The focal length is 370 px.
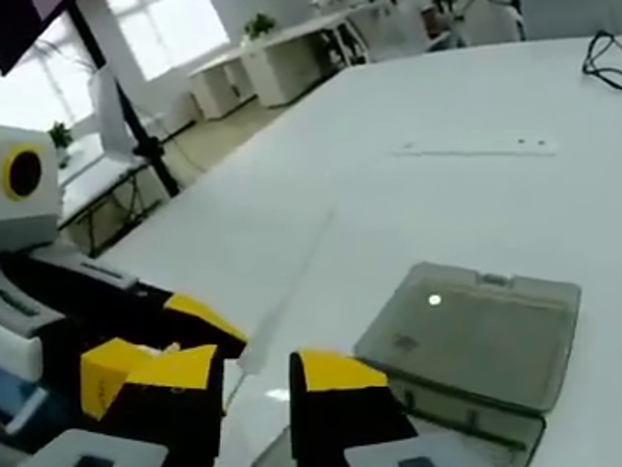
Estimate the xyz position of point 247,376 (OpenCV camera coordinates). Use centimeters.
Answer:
(-5.8, 14.2, 34.1)

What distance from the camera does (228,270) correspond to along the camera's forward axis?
501 millimetres

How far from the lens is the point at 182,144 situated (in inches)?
172.16

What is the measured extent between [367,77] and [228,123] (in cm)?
362.4

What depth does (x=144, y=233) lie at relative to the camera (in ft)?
2.30

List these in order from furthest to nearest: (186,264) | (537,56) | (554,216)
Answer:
(537,56), (186,264), (554,216)

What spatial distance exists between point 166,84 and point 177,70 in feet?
0.90

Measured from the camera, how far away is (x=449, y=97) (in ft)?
2.29

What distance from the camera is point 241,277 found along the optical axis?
479 millimetres

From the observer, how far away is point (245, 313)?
1.371ft

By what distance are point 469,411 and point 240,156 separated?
2.520ft

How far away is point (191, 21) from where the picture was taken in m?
4.65

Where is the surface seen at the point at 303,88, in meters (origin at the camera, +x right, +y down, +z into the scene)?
(-0.063, -1.638, 3.973)

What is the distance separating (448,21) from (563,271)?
2.19 meters

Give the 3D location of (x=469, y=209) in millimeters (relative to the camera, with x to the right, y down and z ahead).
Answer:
(191, -24, 417)

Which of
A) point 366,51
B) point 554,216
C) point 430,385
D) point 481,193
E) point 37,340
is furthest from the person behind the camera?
point 366,51

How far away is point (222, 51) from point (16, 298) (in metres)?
5.79

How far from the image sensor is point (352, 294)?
385 millimetres

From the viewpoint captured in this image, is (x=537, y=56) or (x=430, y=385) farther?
(x=537, y=56)

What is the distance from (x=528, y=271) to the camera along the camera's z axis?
1.022 feet

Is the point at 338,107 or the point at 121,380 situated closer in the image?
the point at 121,380

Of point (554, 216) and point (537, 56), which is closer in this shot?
point (554, 216)

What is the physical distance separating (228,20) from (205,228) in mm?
5611
